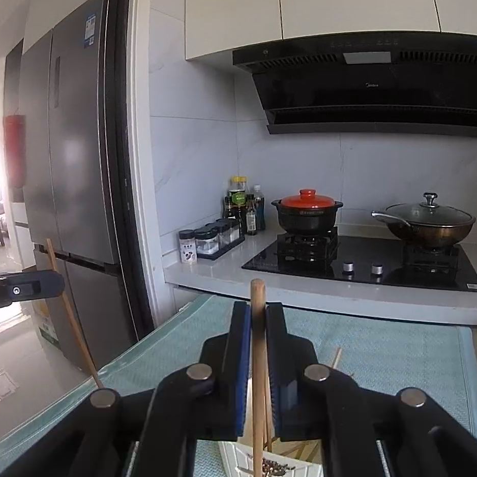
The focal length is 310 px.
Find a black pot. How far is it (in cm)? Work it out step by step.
Position in the image: (296, 220)
Endpoints: (277, 217), (335, 219)
Size in the image = √((335 − 277)² + (219 − 217)²) = 58 px
Real size ≈ 20.0 cm
Distance = focal length × real size ÷ size in the image = 310 × 20.0 ÷ 58 = 106.9 cm
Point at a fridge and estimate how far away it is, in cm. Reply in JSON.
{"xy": [76, 195], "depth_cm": 107.8}
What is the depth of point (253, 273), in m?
0.95
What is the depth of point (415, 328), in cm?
67.2
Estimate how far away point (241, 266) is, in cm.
99.8
